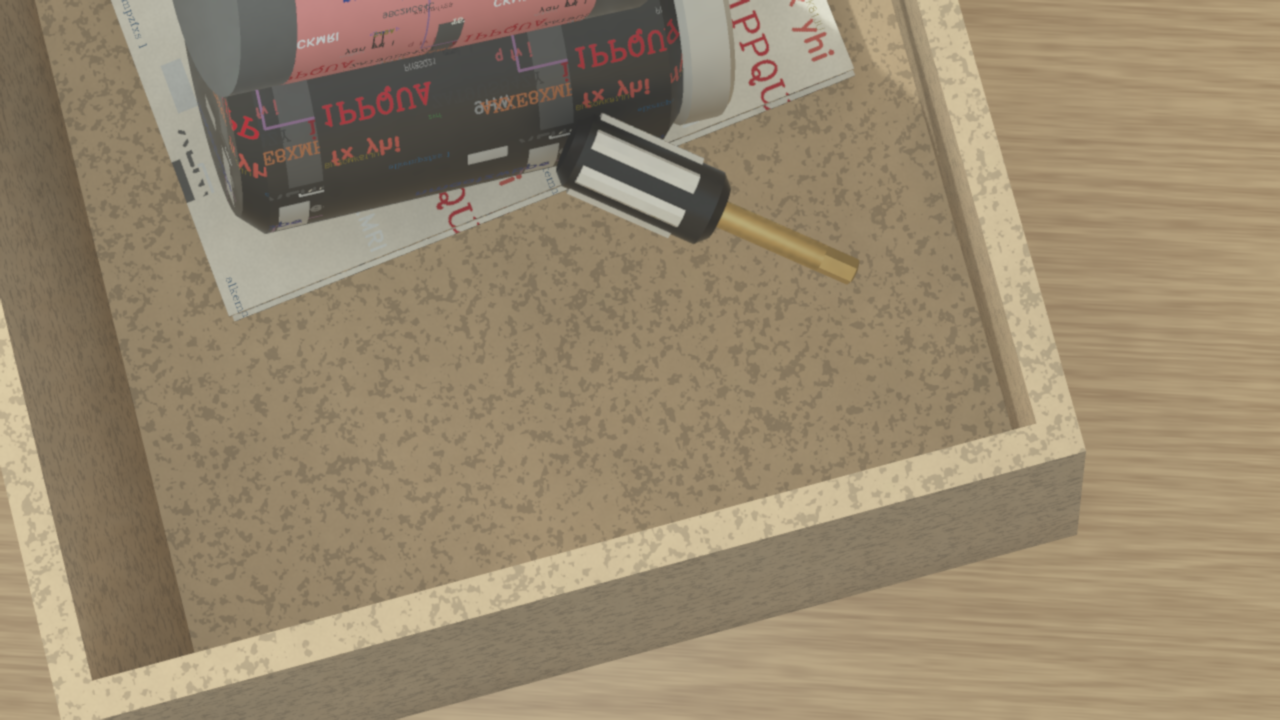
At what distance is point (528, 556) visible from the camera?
1249 mm

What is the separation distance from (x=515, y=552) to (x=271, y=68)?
0.661 feet

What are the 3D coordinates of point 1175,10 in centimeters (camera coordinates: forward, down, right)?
(126.1, -10.0, 15.3)

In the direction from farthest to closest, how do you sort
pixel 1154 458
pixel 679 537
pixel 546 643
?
pixel 1154 458 > pixel 546 643 > pixel 679 537

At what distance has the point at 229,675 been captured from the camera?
1082 mm

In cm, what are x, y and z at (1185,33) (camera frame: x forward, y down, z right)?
(126.0, -9.3, 15.6)

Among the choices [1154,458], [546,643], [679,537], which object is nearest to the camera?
[679,537]

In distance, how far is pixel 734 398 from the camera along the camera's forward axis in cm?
125.1

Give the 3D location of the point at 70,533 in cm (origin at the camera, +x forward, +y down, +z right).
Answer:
(111.0, 4.4, -14.4)

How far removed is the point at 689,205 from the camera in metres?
1.179

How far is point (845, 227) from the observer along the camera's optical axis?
1.256 metres

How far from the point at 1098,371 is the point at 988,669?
90 mm

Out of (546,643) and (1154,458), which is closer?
(546,643)

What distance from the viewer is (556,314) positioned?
126.0 cm

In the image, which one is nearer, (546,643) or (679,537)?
(679,537)

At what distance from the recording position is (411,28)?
1.114 m

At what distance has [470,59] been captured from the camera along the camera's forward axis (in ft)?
3.846

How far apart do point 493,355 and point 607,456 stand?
0.044m

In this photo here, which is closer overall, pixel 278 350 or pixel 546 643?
pixel 546 643

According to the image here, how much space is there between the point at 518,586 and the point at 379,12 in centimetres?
14.9

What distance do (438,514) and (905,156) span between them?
0.168 m

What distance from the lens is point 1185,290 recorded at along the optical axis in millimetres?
1248

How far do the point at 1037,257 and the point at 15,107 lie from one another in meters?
0.291
